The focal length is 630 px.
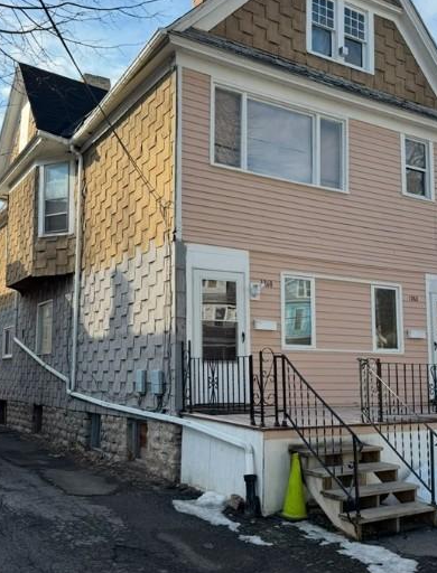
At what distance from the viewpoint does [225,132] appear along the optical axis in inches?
391

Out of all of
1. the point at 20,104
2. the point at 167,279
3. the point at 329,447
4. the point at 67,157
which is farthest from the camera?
the point at 20,104

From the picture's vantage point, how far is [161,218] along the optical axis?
9.47 meters

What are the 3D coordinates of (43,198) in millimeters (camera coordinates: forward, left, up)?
(13423, 3732, 1869)

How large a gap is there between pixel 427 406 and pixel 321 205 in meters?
4.11

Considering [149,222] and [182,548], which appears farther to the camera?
[149,222]

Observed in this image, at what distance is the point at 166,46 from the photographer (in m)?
9.40

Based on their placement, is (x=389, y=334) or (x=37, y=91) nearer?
(x=389, y=334)

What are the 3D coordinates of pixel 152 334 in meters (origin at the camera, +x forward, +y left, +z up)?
(9.55, 1.00, -0.73)

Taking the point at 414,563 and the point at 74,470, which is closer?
the point at 414,563

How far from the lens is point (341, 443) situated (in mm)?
7571

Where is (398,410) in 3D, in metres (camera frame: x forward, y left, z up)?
(8.63, -2.49, -1.71)

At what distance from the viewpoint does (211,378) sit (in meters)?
9.02

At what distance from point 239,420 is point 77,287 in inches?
229

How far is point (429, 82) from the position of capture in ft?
41.7

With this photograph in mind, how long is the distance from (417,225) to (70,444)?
7940 millimetres

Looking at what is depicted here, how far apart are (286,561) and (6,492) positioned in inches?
157

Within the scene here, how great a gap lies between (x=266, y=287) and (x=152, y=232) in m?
1.97

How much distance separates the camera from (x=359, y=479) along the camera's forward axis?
701 centimetres

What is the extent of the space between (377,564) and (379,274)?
21.9 ft

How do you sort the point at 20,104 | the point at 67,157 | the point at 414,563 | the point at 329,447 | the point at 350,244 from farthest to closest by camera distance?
the point at 20,104
the point at 67,157
the point at 350,244
the point at 329,447
the point at 414,563

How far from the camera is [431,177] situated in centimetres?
1243

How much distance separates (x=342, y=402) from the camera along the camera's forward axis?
10.5 m
